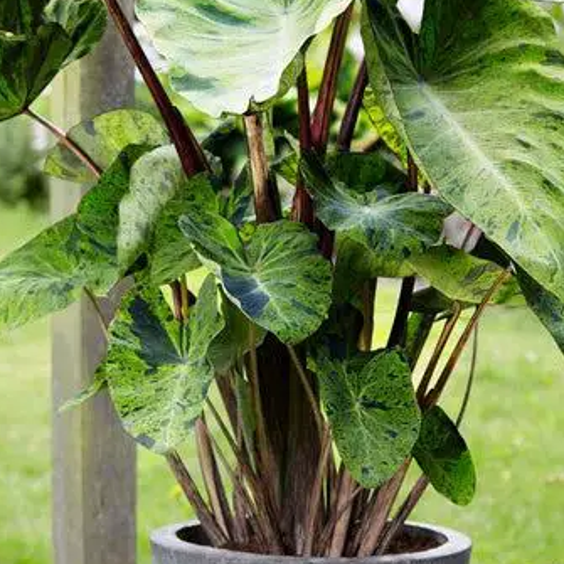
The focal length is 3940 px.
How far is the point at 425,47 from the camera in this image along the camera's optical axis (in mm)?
4661

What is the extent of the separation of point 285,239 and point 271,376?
1.38ft

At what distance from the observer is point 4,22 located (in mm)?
5230

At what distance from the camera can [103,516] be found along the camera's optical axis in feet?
20.2

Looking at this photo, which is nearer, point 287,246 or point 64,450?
point 287,246

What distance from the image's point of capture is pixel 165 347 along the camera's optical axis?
473 cm

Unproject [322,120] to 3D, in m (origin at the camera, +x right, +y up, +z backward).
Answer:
(0.05, 0.20, -4.83)

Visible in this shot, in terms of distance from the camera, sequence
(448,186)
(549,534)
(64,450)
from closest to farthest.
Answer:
(448,186)
(64,450)
(549,534)

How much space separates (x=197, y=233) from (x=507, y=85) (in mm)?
399

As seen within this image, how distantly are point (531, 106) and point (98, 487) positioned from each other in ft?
5.86

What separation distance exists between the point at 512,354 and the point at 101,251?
7096 millimetres

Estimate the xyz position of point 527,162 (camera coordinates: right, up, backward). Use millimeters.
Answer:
(275, 134, -4406)

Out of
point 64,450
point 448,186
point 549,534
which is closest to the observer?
point 448,186

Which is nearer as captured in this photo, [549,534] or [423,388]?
[423,388]

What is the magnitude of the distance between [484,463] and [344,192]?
5350mm

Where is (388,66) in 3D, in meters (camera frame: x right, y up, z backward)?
(0.12, 0.24, -4.48)

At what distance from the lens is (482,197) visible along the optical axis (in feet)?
14.2

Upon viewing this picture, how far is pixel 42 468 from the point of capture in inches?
387

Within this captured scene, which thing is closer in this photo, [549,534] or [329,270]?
[329,270]

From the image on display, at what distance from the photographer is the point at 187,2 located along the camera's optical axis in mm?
4551

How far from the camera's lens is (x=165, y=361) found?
4.70 m

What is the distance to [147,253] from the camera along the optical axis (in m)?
4.84

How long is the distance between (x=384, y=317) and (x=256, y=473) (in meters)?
7.65
